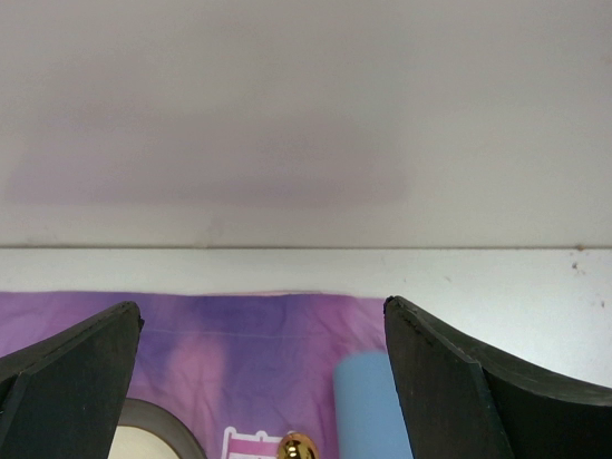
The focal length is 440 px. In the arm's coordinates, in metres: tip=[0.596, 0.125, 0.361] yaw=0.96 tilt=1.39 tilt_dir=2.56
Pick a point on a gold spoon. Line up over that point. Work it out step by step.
Gold spoon: at (298, 453)
Going straight down, the gripper lands at: (326, 430)
Offset right in the image ~ -0.026 m
Offset up in the image ~ -0.021 m
Image right, in the arm's axes = (cos(yaw), sin(yaw)) = (cos(0.96), sin(0.96)) = (0.574, 0.819)
Image up, in the arm's axes = (-sin(yaw), cos(yaw)) = (-0.819, 0.574)
Move = offset right * image right + offset up * image up = -0.026 * (0.574, 0.819) + (-0.021) * (-0.819, 0.574) = (0.002, -0.033) m
Goal = tip + move = (0.596, 0.125) + (0.002, -0.033) = (0.598, 0.092) m
Length of the move = sqrt(0.002**2 + (-0.033)**2) = 0.033 m
Lined up to begin with (within 0.02 m)? 0.033 >= 0.02, so no
